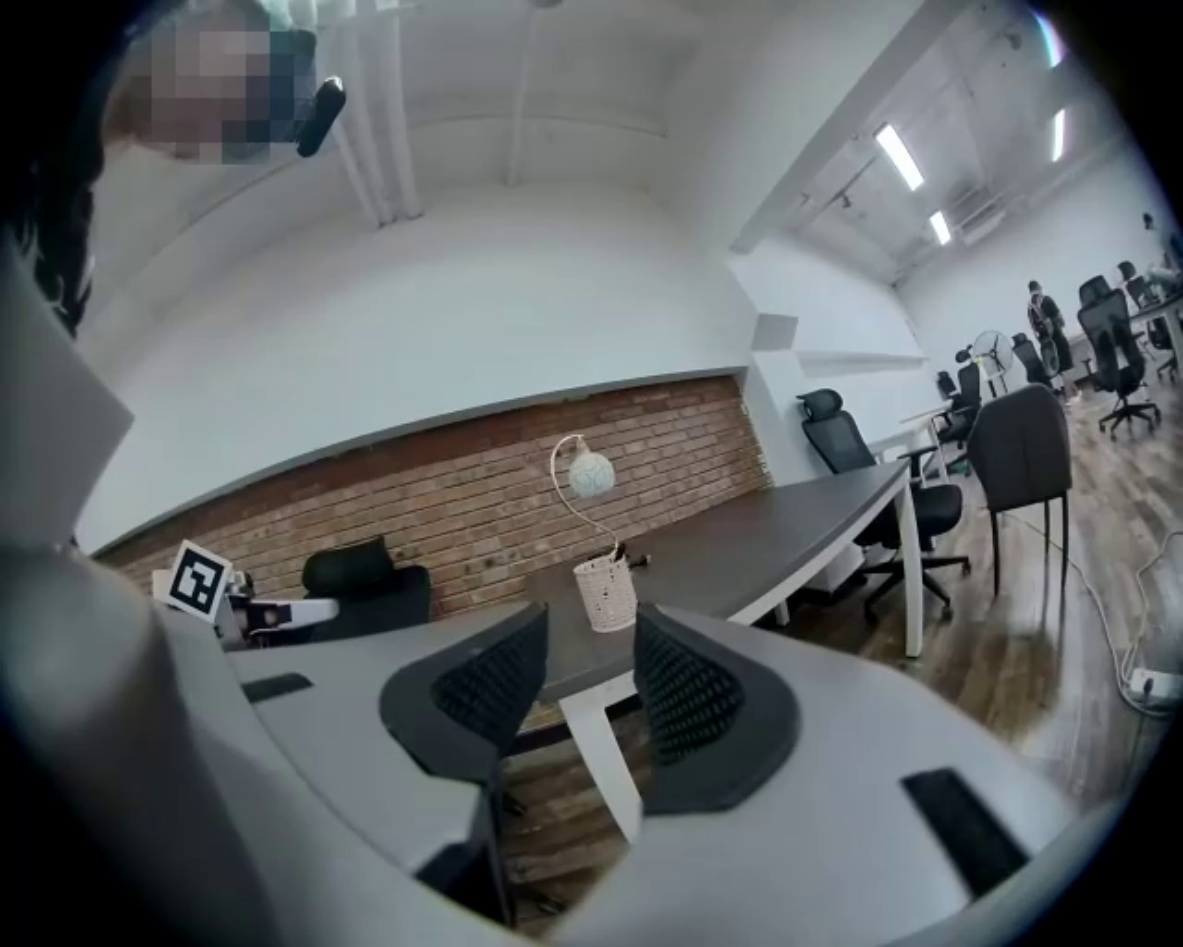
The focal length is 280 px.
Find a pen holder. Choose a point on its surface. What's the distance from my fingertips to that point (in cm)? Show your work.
Where the fingertips would meet: at (575, 597), depth ≈ 10.7 cm
Pen holder: at (605, 583), depth ≈ 39.7 cm
Ahead = object depth − fingertip depth = 39.7 − 10.7 = 29.0 cm
Right of the fingertips ≈ 2.6 cm
Down from the fingertips ≈ 12.2 cm
Total distance = √(ahead² + right² + down²) = √(29.0² + 2.6² + 12.2²) = 31.6 cm
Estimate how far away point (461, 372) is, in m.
1.045
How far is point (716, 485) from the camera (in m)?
1.352
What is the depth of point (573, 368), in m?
1.163
